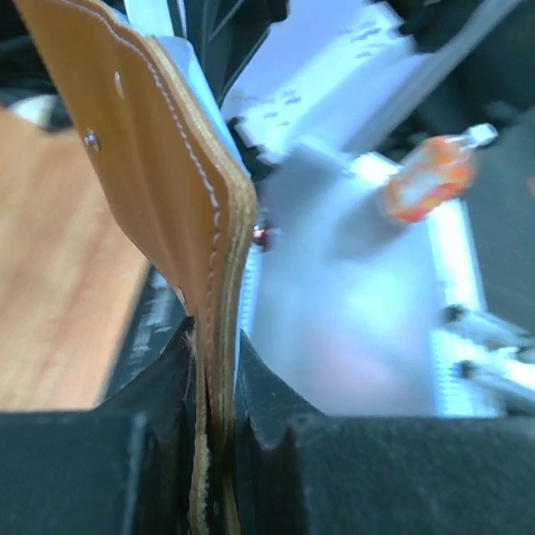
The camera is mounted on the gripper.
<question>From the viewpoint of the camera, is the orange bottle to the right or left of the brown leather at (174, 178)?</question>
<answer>right</answer>
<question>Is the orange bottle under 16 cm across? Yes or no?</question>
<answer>Yes</answer>
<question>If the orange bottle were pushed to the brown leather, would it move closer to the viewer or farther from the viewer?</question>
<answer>closer</answer>
